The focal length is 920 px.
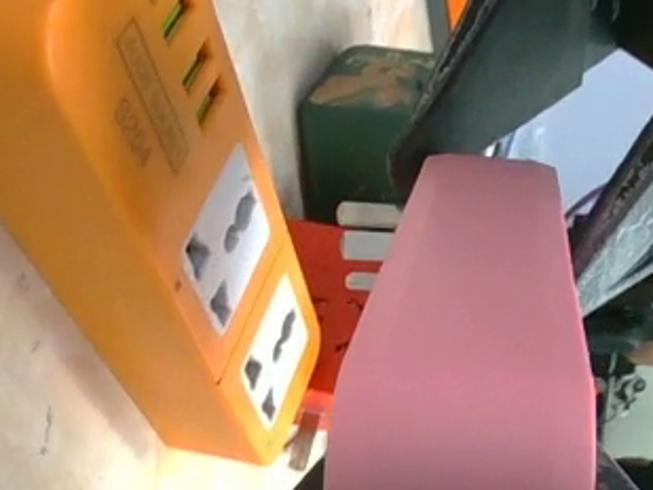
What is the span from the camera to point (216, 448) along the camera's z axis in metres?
0.26

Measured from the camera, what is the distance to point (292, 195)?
1.094 ft

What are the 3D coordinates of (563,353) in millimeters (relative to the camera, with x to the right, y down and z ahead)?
(29, 13, 107)

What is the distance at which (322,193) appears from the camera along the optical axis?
0.34 metres

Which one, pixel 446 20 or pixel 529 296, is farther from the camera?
pixel 446 20

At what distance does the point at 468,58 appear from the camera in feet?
0.67

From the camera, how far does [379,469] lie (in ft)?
0.32

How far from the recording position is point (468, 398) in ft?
0.33

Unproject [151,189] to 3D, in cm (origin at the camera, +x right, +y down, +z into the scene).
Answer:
(-3.2, -1.0, 18.4)

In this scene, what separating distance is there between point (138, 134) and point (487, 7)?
0.261 ft

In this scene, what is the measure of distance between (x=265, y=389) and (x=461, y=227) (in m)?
0.12

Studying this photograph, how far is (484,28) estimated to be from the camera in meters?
0.20

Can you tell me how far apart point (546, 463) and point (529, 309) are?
0.03 meters

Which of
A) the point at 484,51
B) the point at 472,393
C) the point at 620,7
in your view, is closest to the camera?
the point at 472,393

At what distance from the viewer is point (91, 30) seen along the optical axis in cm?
16.0

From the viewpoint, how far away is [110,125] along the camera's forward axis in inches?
6.65

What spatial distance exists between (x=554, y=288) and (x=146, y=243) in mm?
90

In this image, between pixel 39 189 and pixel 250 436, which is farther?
pixel 250 436

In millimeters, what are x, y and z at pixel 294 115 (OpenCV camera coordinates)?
(-9, -44, 327)

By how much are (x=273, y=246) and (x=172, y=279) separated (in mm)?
51

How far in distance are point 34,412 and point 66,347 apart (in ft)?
0.06

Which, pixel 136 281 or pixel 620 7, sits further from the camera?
pixel 620 7

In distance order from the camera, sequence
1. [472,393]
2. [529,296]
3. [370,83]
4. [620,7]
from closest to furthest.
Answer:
1. [472,393]
2. [529,296]
3. [620,7]
4. [370,83]
